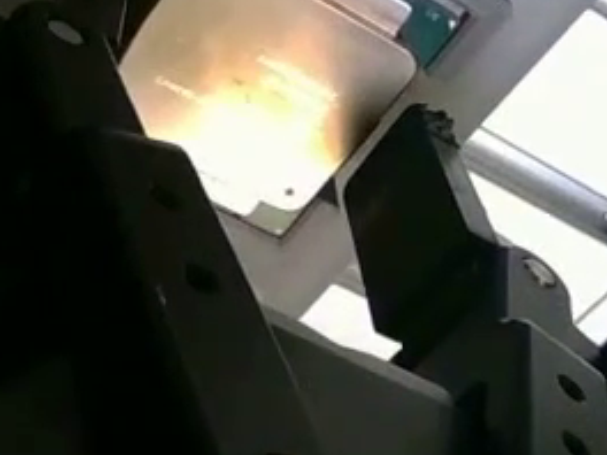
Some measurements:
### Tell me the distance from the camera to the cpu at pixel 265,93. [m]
0.145 metres

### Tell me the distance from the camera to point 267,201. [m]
0.159 metres

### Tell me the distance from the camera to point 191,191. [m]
0.091 metres

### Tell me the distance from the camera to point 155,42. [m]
0.139 metres

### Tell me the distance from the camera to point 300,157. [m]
0.153 metres

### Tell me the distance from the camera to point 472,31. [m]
0.147 metres

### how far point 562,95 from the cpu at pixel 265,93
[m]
0.064 metres

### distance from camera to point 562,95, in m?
0.177 metres

